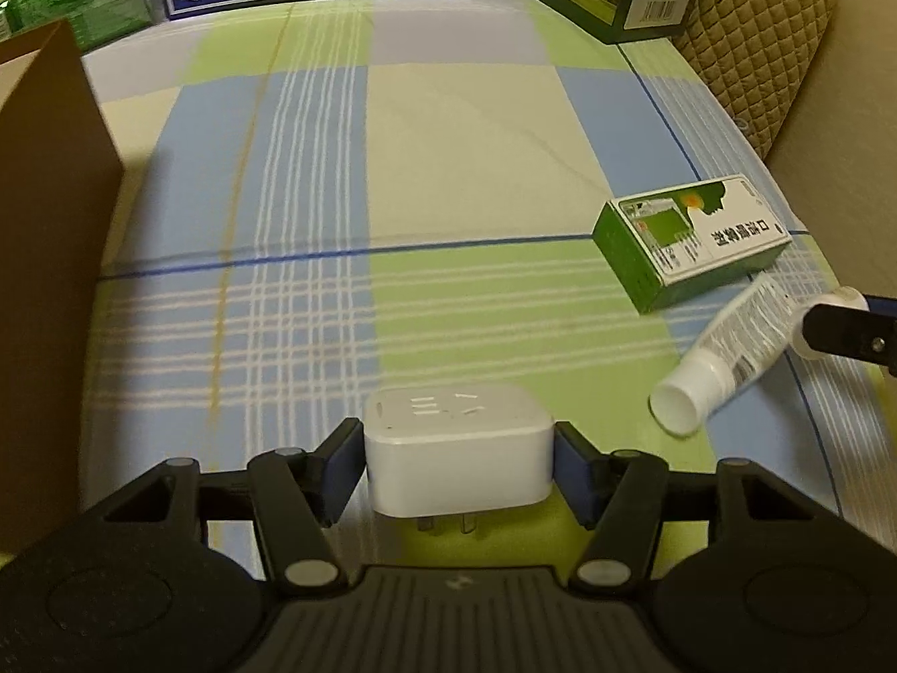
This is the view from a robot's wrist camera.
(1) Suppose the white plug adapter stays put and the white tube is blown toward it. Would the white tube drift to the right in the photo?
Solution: No.
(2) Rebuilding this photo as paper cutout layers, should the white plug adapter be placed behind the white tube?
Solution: No.
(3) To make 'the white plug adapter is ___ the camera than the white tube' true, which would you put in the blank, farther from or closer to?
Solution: Closer to.
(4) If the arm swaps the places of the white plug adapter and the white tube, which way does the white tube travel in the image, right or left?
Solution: Left.
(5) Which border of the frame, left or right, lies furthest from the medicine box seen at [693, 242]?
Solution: Left.
